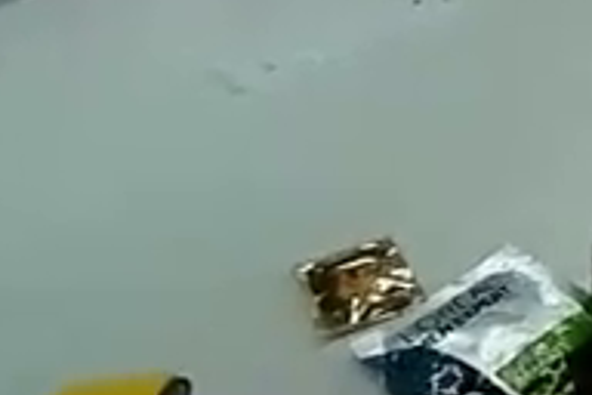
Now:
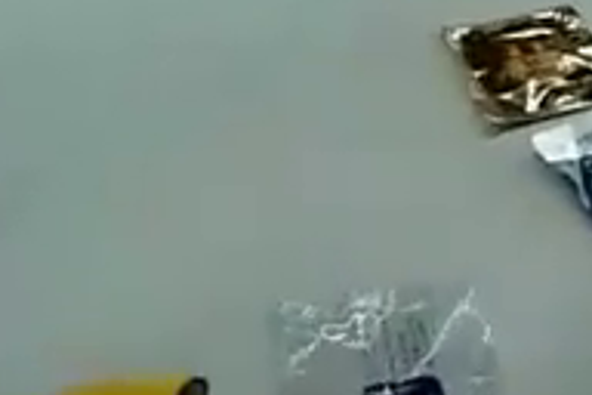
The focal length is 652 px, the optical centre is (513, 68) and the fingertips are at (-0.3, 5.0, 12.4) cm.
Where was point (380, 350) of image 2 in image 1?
out of view
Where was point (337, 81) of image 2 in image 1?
[220, 311]
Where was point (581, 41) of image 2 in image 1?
[394, 265]
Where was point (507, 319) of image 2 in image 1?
out of view
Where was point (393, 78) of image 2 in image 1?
[256, 307]
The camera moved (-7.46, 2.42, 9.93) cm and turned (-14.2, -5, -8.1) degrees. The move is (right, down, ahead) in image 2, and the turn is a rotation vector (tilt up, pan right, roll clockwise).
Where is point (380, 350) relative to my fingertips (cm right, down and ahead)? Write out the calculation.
In image 1: out of view, so can't triangulate
Estimated depth ≈ 17.2 cm
Right of the camera ≈ -3.8 cm
Down from the camera ≈ 8.1 cm
Offset = (right, down, depth) − fingertips = (-3.8, 8.1, 17.2) − (-0.3, 5.0, 12.4) = (-3.5, 3.1, 4.8) cm
Would closing now pinch that exact spot? no
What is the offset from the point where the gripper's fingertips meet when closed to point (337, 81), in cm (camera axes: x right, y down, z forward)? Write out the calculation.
In image 1: (220, 311)
Lens distortion: too large to triangulate
Estimated depth ≈ 25.5 cm
Right of the camera ≈ -7.1 cm
Down from the camera ≈ 0.5 cm
Offset = (right, down, depth) − fingertips = (-7.1, 0.5, 25.5) − (-0.3, 5.0, 12.4) = (-6.8, -4.5, 13.1) cm
Would closing now pinch that exact spot? no
